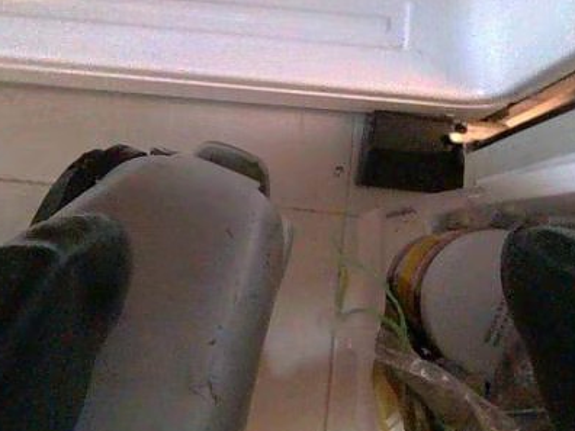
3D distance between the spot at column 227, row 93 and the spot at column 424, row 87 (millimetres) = 154
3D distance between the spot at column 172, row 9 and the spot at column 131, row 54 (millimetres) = 46
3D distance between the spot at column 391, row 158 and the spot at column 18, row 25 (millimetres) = 317
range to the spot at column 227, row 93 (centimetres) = 47.0
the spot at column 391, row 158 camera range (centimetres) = 51.0
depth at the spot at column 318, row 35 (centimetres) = 43.3
